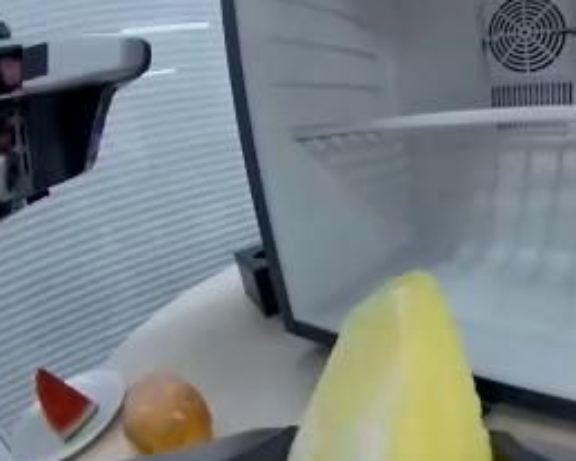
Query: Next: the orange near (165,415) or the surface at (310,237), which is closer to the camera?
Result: orange near (165,415)
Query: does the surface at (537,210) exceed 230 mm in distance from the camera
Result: Yes
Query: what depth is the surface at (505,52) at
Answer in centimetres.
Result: 28.1
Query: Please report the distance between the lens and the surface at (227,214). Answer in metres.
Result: 0.913
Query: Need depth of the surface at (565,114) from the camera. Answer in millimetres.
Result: 144
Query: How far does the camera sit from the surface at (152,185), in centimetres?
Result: 82.2
